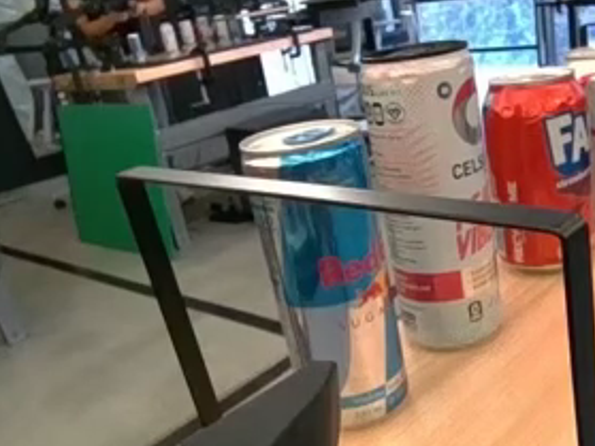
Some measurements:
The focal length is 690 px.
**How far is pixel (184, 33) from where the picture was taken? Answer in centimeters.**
306.5 centimeters

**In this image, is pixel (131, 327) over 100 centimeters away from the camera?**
yes

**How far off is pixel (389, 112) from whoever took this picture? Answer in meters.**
0.328 meters

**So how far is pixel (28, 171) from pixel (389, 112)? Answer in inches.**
162.9 inches

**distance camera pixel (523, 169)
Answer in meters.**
0.417 meters

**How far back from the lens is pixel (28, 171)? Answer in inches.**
164.5 inches

